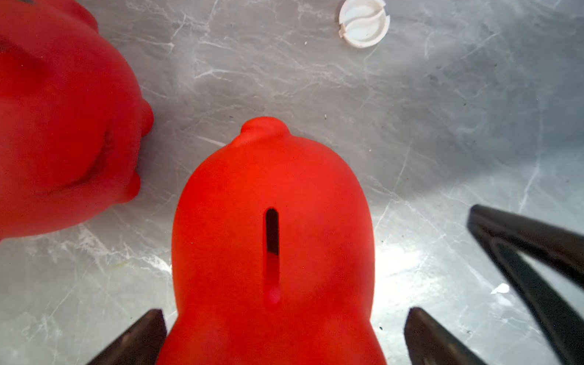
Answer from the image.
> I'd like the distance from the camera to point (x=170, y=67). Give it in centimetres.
18.2 centimetres
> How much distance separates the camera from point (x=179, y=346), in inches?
3.0 inches
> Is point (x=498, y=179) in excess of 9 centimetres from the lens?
Yes
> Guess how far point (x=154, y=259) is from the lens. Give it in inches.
7.3 inches
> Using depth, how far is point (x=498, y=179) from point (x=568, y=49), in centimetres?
10.2 centimetres
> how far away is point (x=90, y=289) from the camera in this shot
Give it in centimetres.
18.6 centimetres
